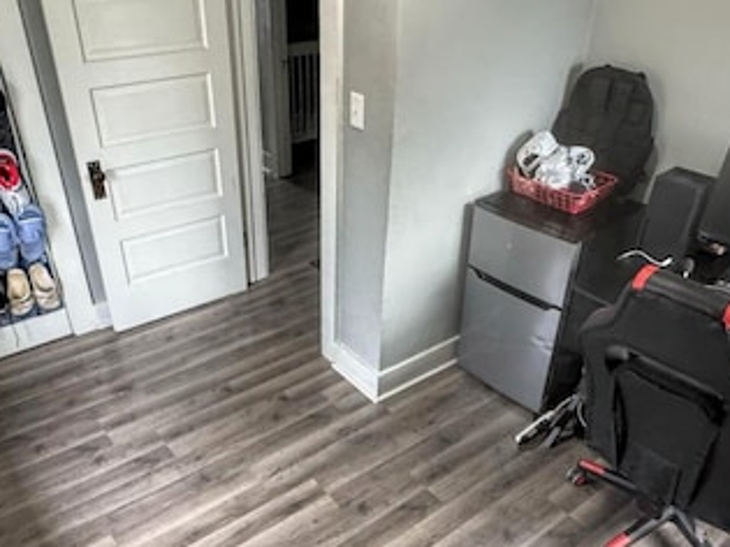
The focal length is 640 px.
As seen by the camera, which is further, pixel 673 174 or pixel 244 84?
pixel 244 84

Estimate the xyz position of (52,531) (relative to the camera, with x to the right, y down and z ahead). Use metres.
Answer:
(-1.05, 0.87, 2.07)

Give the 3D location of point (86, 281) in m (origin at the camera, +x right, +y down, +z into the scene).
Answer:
(-1.30, 0.05, 3.01)

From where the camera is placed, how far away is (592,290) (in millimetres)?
2305

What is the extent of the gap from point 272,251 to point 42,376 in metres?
1.49

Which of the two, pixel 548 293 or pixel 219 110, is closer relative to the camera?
pixel 548 293

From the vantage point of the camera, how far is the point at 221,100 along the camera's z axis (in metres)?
2.96

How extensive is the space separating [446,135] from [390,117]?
28cm

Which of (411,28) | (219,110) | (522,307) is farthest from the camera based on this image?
(219,110)

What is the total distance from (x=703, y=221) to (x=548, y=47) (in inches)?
35.0

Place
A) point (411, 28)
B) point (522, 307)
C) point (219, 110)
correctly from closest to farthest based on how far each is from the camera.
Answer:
point (411, 28)
point (522, 307)
point (219, 110)

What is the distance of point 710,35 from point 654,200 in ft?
1.96

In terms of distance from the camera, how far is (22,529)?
81.8 inches

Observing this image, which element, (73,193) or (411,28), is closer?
(411,28)

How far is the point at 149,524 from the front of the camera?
211 cm

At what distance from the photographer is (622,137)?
260cm

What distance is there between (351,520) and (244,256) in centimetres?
166

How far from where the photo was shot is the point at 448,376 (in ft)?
9.53

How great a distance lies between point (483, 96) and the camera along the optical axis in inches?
97.2

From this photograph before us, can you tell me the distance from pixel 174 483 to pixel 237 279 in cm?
134

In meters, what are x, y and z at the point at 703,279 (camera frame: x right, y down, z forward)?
(1.15, 0.03, 2.22)

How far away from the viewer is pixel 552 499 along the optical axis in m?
2.27

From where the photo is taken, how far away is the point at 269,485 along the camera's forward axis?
2291 millimetres
